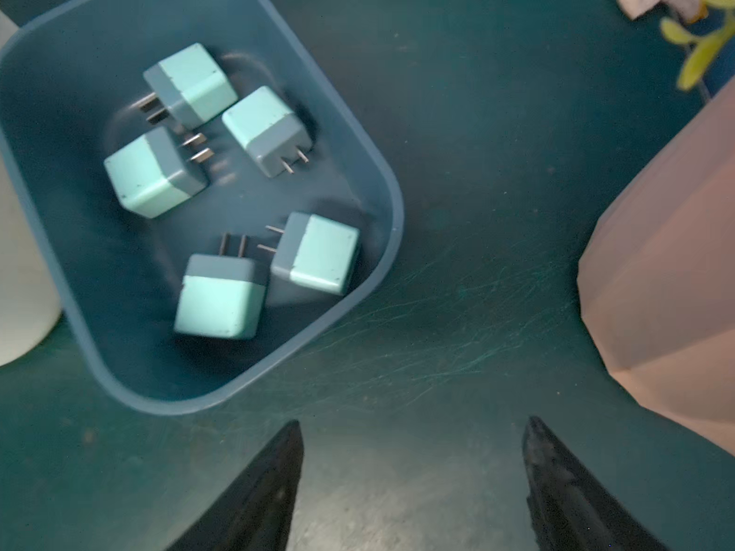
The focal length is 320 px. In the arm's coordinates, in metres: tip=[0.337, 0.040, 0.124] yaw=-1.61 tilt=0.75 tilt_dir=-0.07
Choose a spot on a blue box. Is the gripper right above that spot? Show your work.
Blue box: pixel (79, 301)
Where the gripper would land: (410, 405)
Gap right in the picture ≈ -0.163 m
Gap up in the picture ≈ 0.051 m
Picture right, in the arm's axes = (cos(yaw), sin(yaw)) = (cos(-1.61), sin(-1.61)) = (-0.039, -0.999)
Picture up, in the arm's axes = (-sin(yaw), cos(yaw)) = (0.999, -0.039)
Move = gap right × picture right + gap up × picture up = -0.163 × (-0.039, -0.999) + 0.051 × (0.999, -0.039) = (0.057, 0.161) m
New position = tip + move = (0.337, 0.040) + (0.057, 0.161) = (0.394, 0.201) m
Length of the move = √(0.057² + 0.161²) = 0.171 m
Lined up (within 0.02 m)? 0.171 ≥ 0.02, so no
